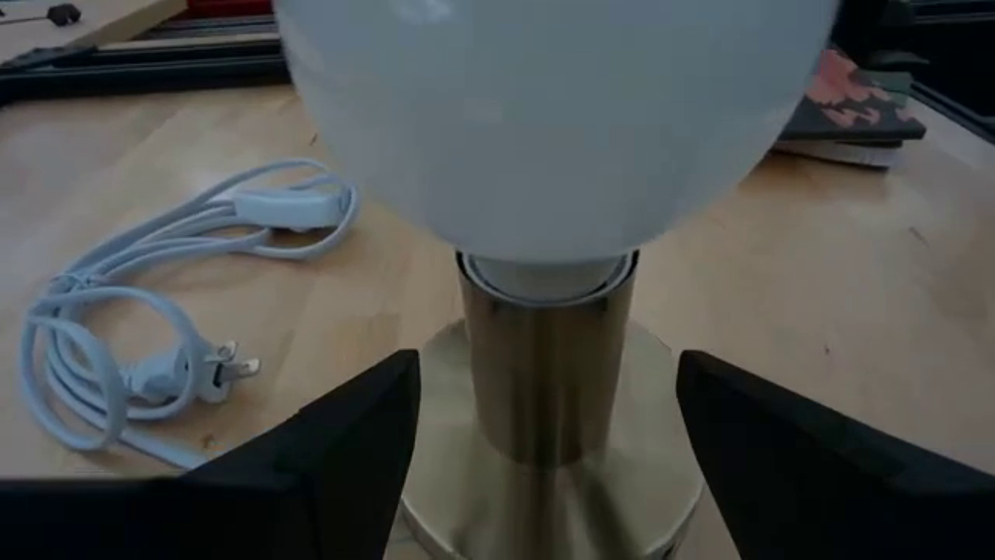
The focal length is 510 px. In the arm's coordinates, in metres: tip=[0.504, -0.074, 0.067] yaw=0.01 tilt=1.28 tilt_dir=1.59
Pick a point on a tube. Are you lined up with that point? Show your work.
Tube: pixel (544, 389)
Going straight down, the gripper lands at: (547, 372)
Error right in the picture: about 0.000 m
Error up in the picture: about -0.001 m
Picture right, in the arm's axes = (cos(yaw), sin(yaw)) = (cos(0.01), sin(0.01)) = (1.000, 0.010)
Picture up, in the arm's axes = (-sin(yaw), cos(yaw)) = (-0.010, 1.000)
Move = error right * picture right + error up * picture up = 0.000 * (1.000, 0.010) + (-0.001) * (-0.010, 1.000) = (0.000, -0.001) m
Goal = tip + move = (0.504, -0.074) + (0.000, -0.001) = (0.504, -0.075) m
Length of the move = sqrt(0.000^2 + (-0.001)^2) = 0.001 m
Lined up (within 0.02 m)? 0.001 < 0.02, so yes
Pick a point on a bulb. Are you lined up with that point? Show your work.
Bulb: pixel (560, 125)
Going straight down, the gripper lands at: (547, 372)
Error right in the picture: about -0.001 m
Error up in the picture: about -0.020 m, after correcting for the viewing angle (in raw pixels, the point is above the landing spot)
Picture right, in the arm's axes = (cos(yaw), sin(yaw)) = (cos(0.01), sin(0.01)) = (1.000, 0.010)
Picture up, in the arm's axes = (-sin(yaw), cos(yaw)) = (-0.010, 1.000)
Move = error right * picture right + error up * picture up = -0.001 * (1.000, 0.010) + (-0.020) * (-0.010, 1.000) = (-0.001, -0.020) m
Goal = tip + move = (0.504, -0.074) + (-0.001, -0.020) = (0.503, -0.094) m
Length of the move = sqrt((-0.001)^2 + (-0.020)^2) = 0.02002 m
Lined up (within 0.02 m)? 0.02002 >= 0.02, so no
